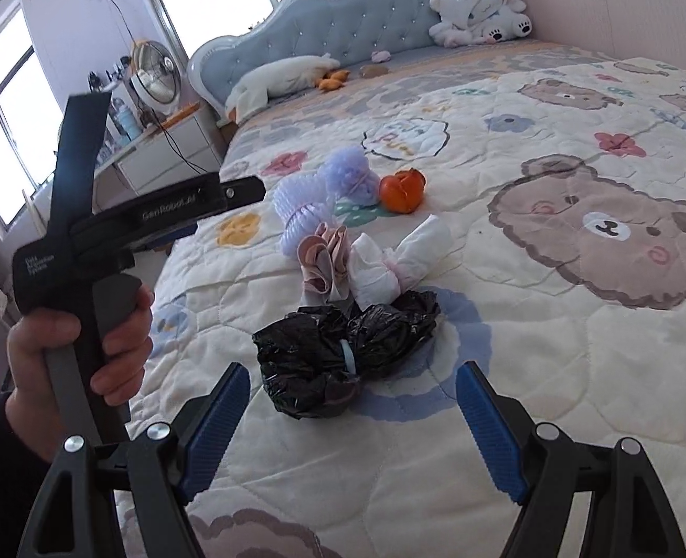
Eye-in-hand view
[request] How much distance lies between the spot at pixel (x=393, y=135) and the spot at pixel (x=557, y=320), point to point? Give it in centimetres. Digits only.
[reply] 40.9
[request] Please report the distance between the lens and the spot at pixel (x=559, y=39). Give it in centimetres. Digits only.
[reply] 113.3
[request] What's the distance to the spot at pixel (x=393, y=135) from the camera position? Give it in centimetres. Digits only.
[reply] 48.2
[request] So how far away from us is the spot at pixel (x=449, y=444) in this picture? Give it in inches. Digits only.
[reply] 5.6
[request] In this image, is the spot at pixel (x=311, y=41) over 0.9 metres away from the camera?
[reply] Yes.
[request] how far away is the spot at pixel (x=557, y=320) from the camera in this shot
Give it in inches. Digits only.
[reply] 6.7
